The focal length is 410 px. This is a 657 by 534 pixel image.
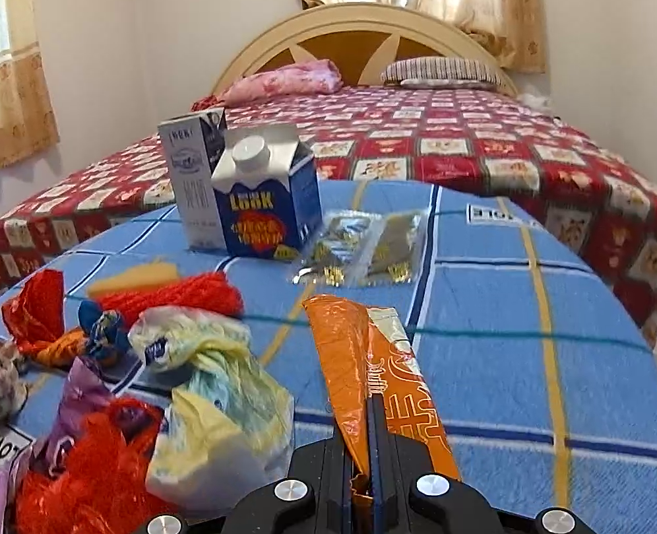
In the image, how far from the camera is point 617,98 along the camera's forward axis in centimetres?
179.3

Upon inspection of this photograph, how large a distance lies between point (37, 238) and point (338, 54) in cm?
202.3

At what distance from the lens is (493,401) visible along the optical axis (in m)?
0.17

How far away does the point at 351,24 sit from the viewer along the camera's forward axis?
7.042 feet

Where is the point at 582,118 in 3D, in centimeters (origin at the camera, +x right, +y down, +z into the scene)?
(153.5, -96.0, 203.8)

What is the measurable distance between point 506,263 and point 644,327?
512 millimetres

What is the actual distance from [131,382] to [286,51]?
8.278 ft

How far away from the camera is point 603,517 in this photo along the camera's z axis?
10.3 cm

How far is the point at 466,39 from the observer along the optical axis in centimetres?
202.4

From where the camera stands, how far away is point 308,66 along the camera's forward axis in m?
2.11

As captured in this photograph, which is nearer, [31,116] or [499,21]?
[31,116]

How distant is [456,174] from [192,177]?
1.142 ft

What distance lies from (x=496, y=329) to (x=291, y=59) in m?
2.51

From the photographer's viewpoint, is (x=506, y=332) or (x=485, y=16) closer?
(x=506, y=332)

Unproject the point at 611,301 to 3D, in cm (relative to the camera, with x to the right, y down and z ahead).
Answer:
(18.2, 1.8, 21.7)

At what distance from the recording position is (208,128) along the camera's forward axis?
0.33 m

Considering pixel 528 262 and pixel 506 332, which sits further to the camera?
pixel 528 262

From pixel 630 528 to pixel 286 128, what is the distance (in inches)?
13.54

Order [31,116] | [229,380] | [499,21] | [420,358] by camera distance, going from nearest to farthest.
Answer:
[229,380]
[420,358]
[31,116]
[499,21]

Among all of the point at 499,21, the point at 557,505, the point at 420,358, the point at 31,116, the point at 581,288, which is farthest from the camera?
the point at 499,21

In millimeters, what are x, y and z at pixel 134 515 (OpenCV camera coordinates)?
(-68, 82, 108)

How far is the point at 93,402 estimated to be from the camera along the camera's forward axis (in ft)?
0.52

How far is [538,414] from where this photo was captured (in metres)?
0.15
